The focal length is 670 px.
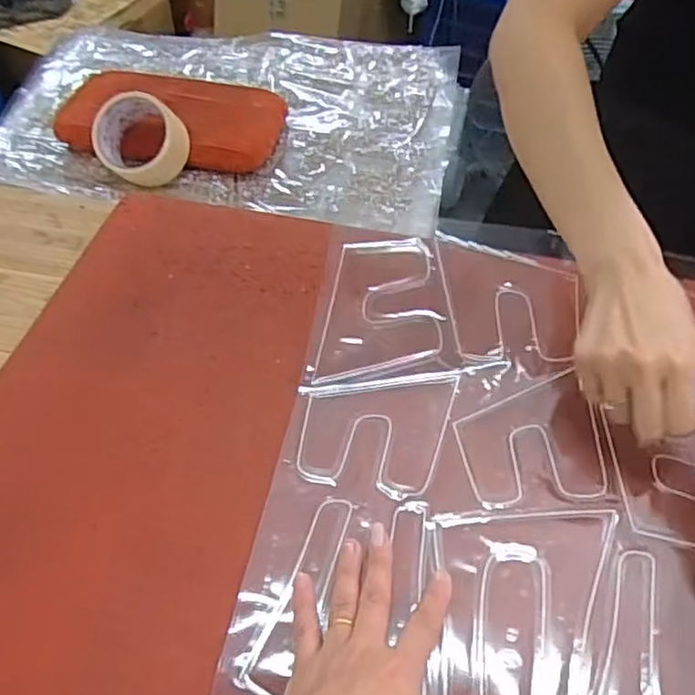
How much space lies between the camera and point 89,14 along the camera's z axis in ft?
5.333

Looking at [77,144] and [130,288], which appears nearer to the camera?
[130,288]

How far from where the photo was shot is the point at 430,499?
0.451 meters

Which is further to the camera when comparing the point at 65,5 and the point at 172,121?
the point at 65,5

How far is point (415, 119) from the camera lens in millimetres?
846

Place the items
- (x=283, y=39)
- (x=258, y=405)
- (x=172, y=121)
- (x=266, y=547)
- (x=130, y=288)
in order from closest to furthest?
(x=266, y=547) → (x=258, y=405) → (x=130, y=288) → (x=172, y=121) → (x=283, y=39)

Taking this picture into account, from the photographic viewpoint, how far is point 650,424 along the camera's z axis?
1.403 feet

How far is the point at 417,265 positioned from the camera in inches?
20.85

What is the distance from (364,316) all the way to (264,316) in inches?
3.42

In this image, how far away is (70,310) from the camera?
1.816ft

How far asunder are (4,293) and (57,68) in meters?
0.493

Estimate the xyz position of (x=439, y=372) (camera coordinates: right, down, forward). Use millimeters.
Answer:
(70, 19, 512)

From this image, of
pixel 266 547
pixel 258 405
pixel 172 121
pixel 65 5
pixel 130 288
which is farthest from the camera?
pixel 65 5

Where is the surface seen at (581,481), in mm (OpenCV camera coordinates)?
(162, 92, 462)

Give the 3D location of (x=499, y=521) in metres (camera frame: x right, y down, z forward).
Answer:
(0.101, 0.116, 0.444)

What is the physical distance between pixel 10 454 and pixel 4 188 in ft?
1.119

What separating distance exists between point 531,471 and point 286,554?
17.8 cm

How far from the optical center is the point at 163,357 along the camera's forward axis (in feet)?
1.719

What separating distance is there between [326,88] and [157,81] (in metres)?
0.217

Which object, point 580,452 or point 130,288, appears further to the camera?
point 130,288

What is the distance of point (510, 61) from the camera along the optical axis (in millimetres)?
535

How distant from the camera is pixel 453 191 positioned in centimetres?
161.0

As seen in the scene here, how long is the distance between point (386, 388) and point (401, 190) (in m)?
0.341
